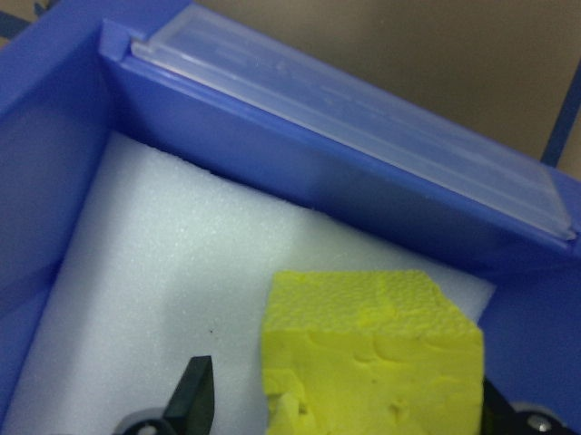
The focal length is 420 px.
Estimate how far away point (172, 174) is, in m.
0.163
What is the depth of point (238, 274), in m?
0.172
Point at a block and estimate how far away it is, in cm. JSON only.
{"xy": [369, 352], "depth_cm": 11.4}
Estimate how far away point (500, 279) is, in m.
0.183
